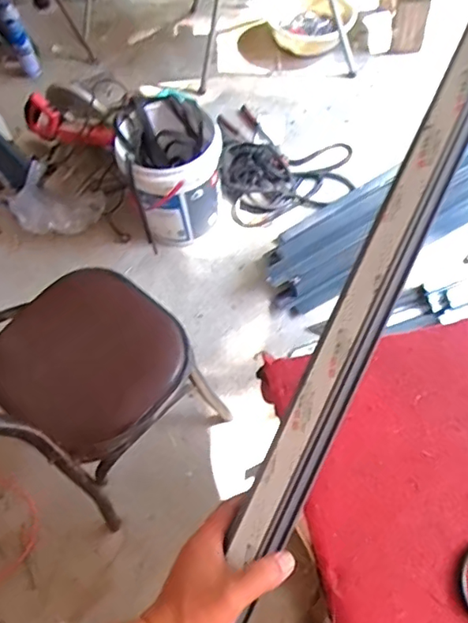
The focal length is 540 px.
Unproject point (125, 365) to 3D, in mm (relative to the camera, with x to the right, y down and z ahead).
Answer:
(-232, 116, 1176)

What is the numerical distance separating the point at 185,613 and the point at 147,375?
720mm

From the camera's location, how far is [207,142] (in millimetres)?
1702

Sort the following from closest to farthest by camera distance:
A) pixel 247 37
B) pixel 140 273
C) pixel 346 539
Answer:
1. pixel 346 539
2. pixel 140 273
3. pixel 247 37

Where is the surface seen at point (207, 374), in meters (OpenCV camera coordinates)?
(-0.078, 0.187, 1.628)

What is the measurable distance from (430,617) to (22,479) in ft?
4.14

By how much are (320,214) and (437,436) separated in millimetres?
1255

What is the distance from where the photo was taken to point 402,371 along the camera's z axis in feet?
2.26

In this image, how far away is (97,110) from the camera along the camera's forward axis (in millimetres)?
1946

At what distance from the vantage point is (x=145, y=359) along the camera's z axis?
3.828ft

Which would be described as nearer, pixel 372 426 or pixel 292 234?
pixel 372 426

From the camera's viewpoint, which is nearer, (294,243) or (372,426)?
(372,426)

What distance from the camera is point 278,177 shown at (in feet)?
6.54

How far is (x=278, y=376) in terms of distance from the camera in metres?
0.70

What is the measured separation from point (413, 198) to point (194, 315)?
1.28 meters

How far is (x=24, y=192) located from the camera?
5.980 ft

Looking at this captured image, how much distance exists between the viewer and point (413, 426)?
65.0 centimetres

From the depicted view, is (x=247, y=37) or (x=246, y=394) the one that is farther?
(x=247, y=37)

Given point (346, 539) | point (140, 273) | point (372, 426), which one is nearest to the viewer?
point (346, 539)

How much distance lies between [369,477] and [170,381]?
592mm

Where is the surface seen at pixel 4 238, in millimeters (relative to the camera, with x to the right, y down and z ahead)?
(-848, -270, 2025)

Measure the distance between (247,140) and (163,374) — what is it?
1220 mm

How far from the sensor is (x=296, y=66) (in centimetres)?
243.5
